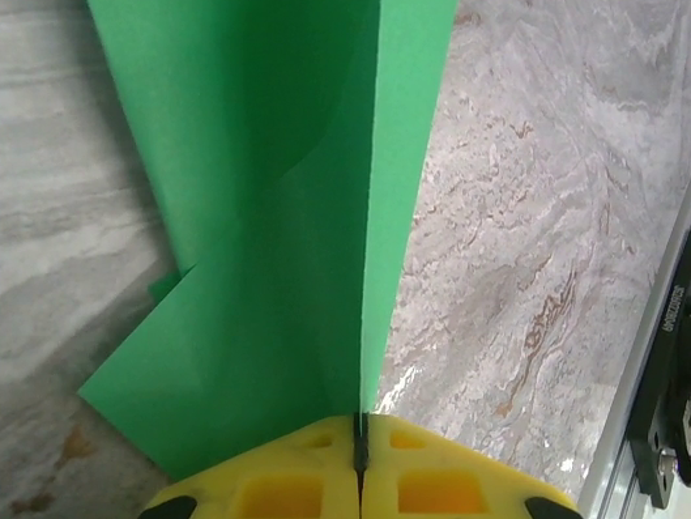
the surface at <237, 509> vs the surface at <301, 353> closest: the surface at <237, 509>
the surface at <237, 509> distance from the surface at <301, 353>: 3.5 cm
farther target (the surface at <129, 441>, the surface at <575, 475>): the surface at <575, 475>
